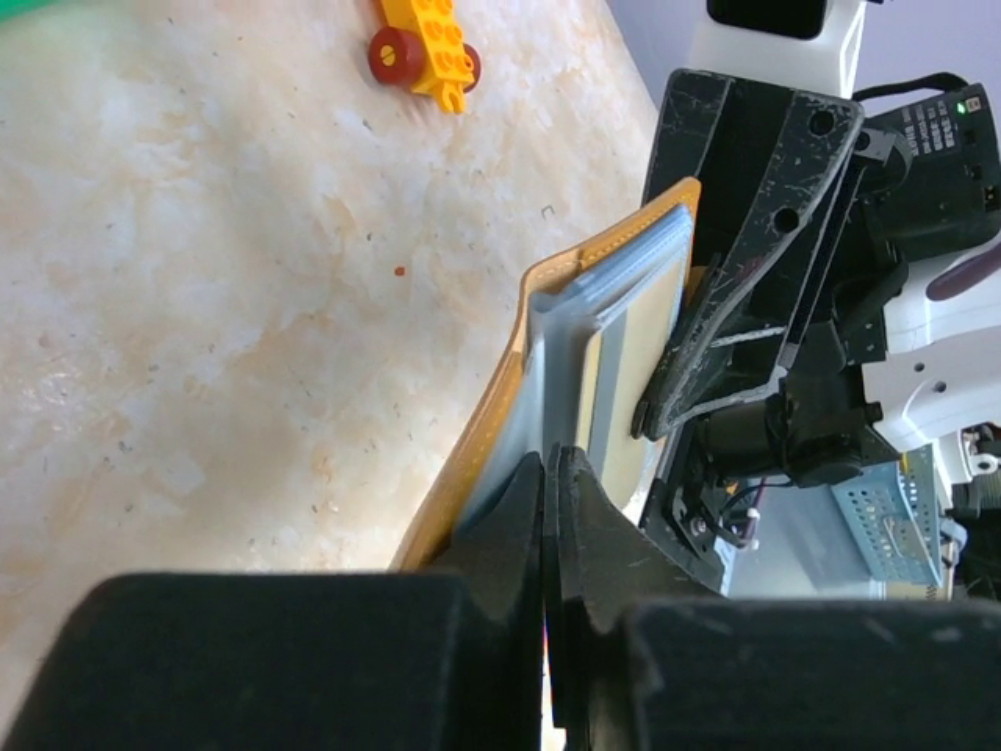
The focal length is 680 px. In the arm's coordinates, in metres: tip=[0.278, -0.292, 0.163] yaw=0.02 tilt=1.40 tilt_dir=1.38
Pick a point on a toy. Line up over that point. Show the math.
Toy: at (419, 55)
Spot straight below the gripper: (222, 540)
Gap right in the picture ≈ 0.032 m
Gap up in the picture ≈ 0.240 m
Picture right, in the arm's axes = (cos(yaw), sin(yaw)) = (cos(0.02), sin(0.02)) = (1.000, 0.020)
Picture up, in the arm's axes = (-sin(yaw), cos(yaw)) = (-0.020, 1.000)
Move = gap right × picture right + gap up × picture up = 0.032 × (1.000, 0.020) + 0.240 × (-0.020, 1.000) = (0.027, 0.241) m
Goal = tip + move = (0.278, -0.292) + (0.027, 0.241) = (0.305, -0.051) m
Length of the move = √(0.027² + 0.241²) = 0.243 m
Lined up already (within 0.02 m)? 0.243 ≥ 0.02, so no
